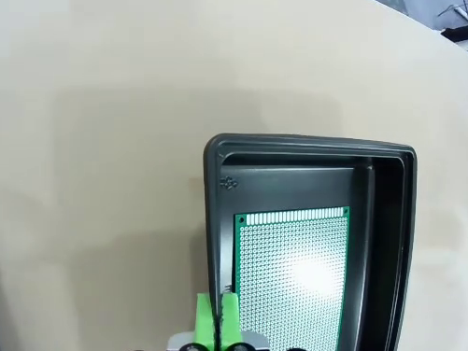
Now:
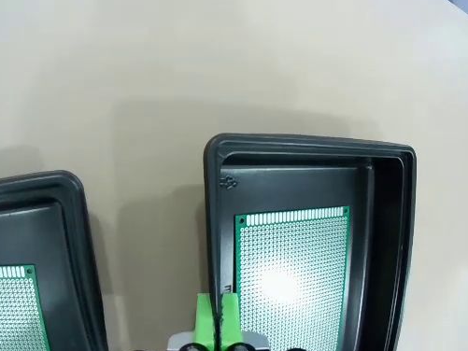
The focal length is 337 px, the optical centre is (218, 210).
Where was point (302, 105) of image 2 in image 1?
[173, 130]
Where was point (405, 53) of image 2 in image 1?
[301, 59]
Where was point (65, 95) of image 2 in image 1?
out of view
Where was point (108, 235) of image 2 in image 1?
[1, 267]
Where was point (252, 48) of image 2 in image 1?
[120, 81]
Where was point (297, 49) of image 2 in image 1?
[168, 75]
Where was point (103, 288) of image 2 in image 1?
[3, 312]
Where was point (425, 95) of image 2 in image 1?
[326, 100]
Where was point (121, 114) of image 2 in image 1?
[2, 160]
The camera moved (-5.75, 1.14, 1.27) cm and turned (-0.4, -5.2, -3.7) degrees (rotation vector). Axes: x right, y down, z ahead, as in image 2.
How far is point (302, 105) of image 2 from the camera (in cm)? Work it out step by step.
In image 1: (173, 130)
Lens distortion: too large to triangulate
Estimated depth ≈ 19.6 cm
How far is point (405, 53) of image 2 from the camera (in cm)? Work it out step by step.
In image 1: (301, 59)
Lens distortion: too large to triangulate
Estimated depth ≈ 22.5 cm
